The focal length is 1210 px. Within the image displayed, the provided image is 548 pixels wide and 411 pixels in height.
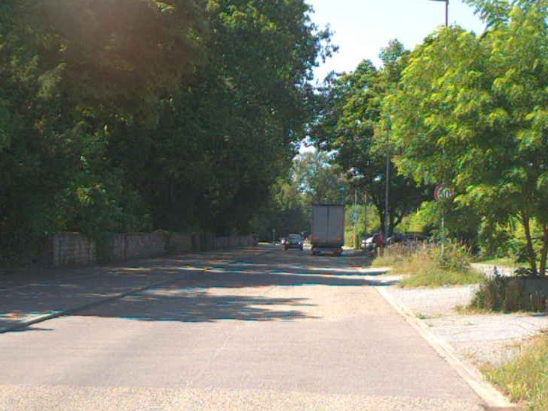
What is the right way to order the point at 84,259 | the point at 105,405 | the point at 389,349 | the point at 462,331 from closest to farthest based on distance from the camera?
the point at 105,405, the point at 389,349, the point at 462,331, the point at 84,259

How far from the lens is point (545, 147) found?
22.6 metres

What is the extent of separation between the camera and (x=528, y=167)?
73.3ft

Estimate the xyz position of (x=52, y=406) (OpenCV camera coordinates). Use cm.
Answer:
(-188, 163, 1032)

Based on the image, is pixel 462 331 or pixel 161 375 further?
pixel 462 331

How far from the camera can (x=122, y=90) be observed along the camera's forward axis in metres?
40.7

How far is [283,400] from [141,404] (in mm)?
1337

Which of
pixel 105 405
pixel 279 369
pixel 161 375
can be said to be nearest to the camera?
pixel 105 405

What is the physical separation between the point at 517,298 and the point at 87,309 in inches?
337

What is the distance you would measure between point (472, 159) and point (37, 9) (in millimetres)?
11365

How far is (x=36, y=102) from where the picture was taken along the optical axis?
29.7 metres

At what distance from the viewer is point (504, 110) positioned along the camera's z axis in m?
22.9

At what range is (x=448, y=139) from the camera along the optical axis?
936 inches

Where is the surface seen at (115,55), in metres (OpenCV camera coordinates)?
(-4.75, -4.29, 36.83)

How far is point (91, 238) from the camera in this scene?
155ft

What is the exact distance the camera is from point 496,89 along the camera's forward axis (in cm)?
2267

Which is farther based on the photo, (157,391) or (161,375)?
(161,375)

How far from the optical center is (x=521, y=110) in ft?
76.3

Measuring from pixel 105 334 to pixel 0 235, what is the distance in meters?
20.0

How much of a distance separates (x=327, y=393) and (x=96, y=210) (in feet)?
121

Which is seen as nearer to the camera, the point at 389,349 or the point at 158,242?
the point at 389,349

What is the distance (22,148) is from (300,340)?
14.9m

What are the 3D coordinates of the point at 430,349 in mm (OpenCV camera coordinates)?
(2236, 1971, 17192)
